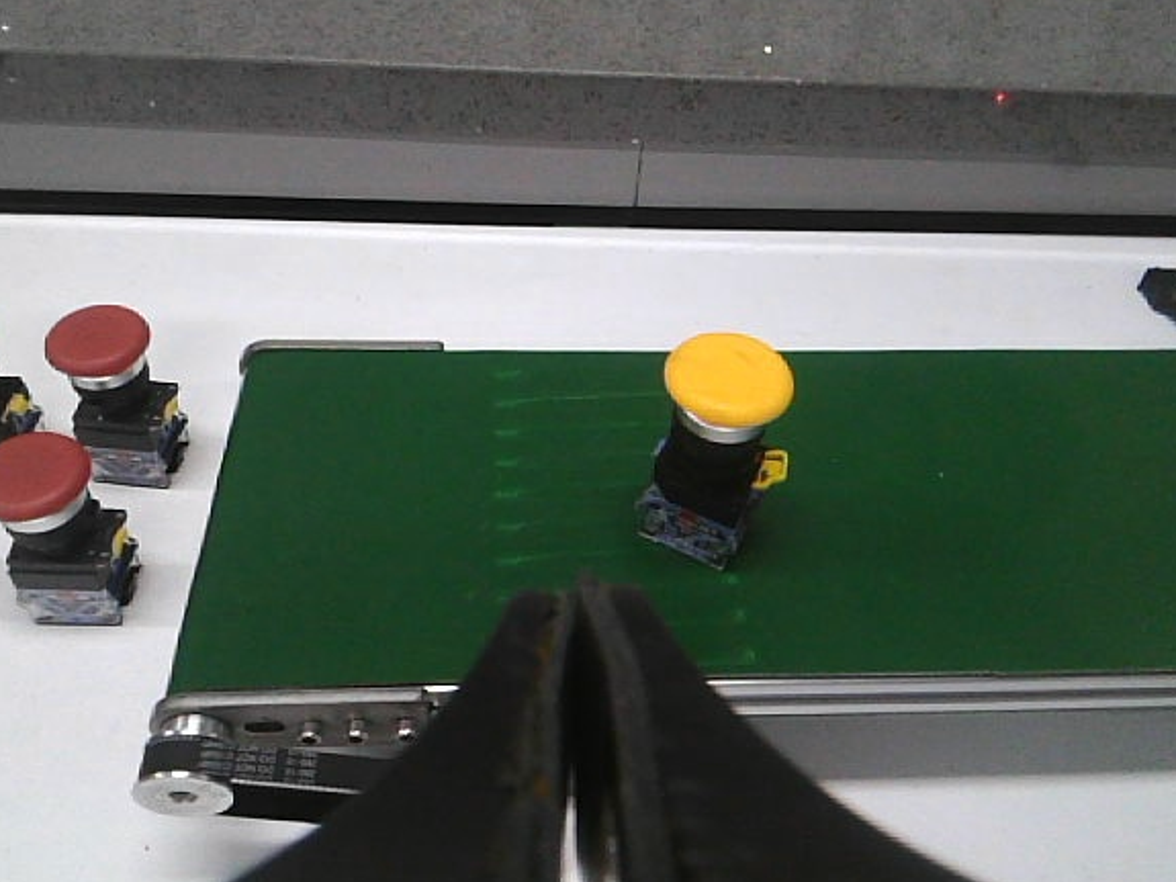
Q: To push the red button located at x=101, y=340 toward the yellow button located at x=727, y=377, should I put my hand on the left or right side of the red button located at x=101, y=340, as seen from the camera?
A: Left.
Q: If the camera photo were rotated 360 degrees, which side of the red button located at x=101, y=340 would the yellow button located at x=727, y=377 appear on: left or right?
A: Right.
